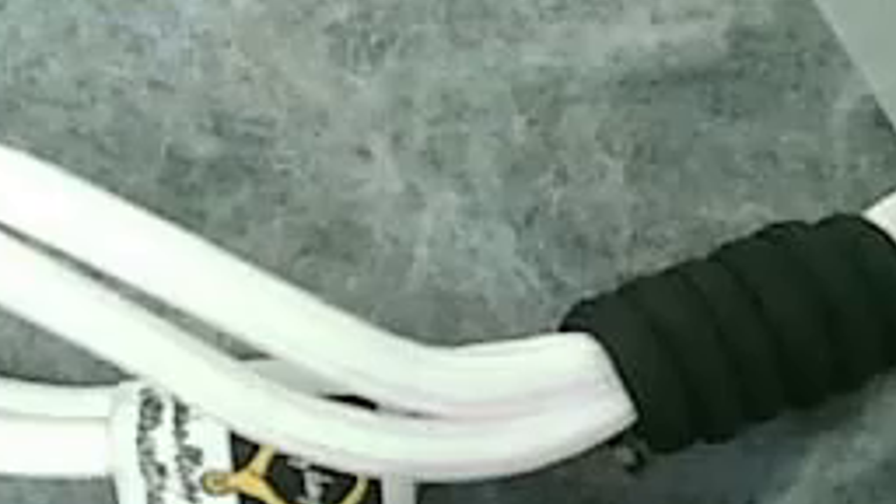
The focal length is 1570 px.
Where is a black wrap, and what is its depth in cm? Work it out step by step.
Location: (761, 327)
Opposite edges: (718, 249), (782, 415)
Size in the image = √((782 - 718)² + (415 - 249)²) = 178 px
Physical size ≈ 1.8 cm
Depth = focal length × physical size / size in the image = 1570 × 1.8 / 178 = 15.9 cm
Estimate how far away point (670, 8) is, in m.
0.183
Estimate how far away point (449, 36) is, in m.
0.183
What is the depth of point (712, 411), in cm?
15.5
